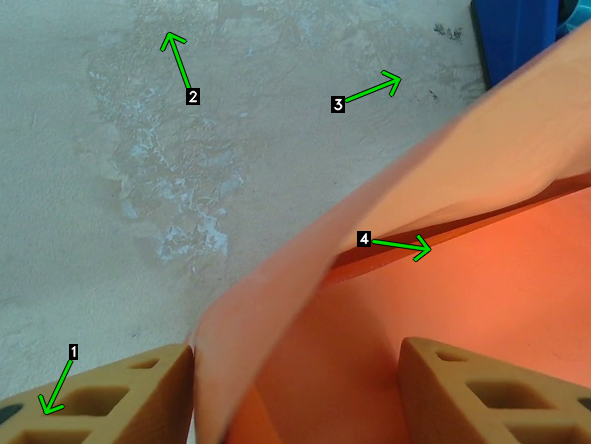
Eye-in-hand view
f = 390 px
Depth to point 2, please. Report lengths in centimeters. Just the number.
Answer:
26.4
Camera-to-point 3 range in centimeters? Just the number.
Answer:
31.2
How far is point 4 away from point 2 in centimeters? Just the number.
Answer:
24.4
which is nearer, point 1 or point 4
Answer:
point 1
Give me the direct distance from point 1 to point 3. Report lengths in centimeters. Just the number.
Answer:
31.6
